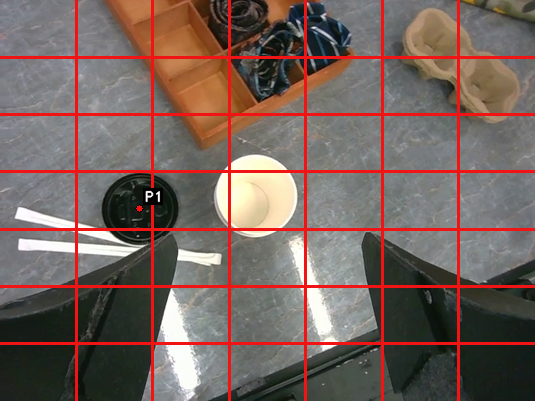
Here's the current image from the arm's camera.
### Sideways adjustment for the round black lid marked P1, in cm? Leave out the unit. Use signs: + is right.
-16.8

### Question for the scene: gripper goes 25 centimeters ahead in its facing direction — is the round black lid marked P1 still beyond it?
No

